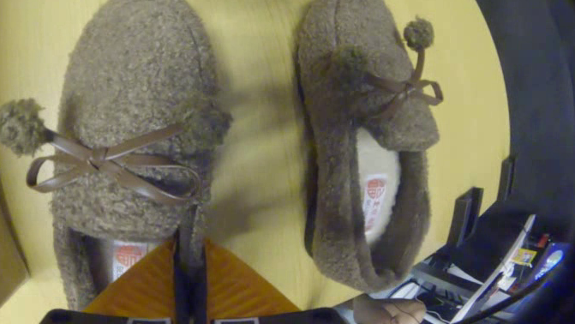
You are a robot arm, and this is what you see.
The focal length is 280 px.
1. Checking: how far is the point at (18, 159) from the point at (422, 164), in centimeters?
approximately 26.4 cm
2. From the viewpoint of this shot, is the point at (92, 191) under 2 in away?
nope
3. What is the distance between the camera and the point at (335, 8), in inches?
approximately 5.6 in
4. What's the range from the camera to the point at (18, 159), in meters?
approximately 0.120 m
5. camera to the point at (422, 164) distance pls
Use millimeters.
approximately 168 mm
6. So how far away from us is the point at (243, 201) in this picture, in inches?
approximately 7.3 in
